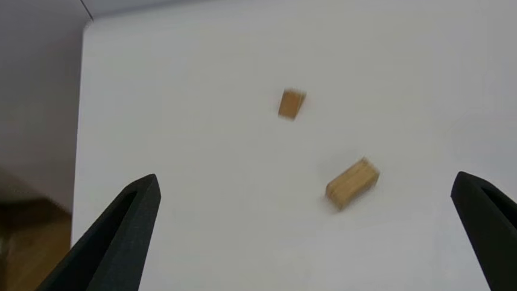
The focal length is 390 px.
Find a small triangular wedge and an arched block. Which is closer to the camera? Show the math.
Small triangular wedge: pixel (291, 104), depth ≈ 53.8 cm
Arched block: pixel (352, 183), depth ≈ 46.4 cm
Compare the depths: 46.4 < 53.8
Closer to the camera: arched block
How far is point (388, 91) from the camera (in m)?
0.550
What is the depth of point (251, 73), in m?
0.574
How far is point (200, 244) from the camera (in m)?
0.476
